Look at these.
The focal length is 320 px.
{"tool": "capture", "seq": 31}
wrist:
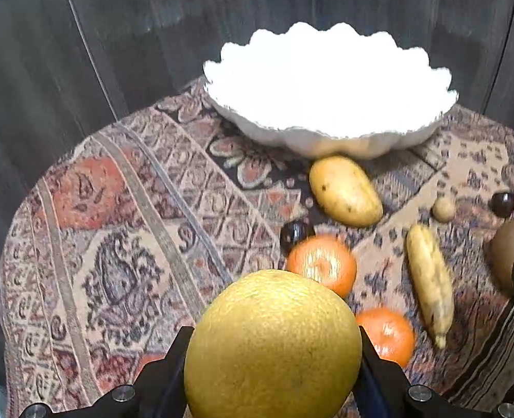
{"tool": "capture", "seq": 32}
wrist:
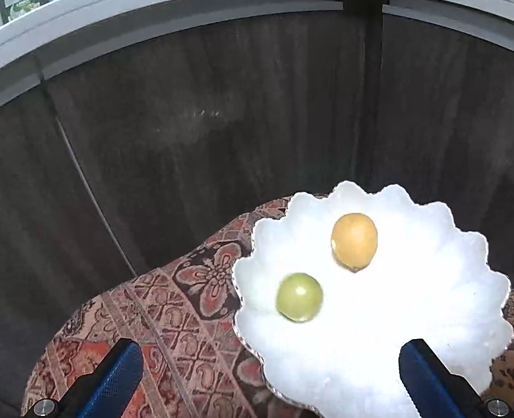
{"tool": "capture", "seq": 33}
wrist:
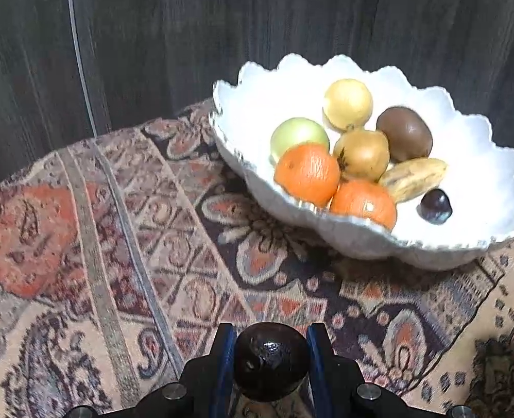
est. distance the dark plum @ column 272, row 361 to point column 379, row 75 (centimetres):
34.7
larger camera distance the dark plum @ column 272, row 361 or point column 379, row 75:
point column 379, row 75
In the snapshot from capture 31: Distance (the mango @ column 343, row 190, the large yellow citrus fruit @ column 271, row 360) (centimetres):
19.2
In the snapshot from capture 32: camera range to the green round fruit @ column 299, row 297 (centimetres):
28.7
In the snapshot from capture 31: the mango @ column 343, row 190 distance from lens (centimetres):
24.7
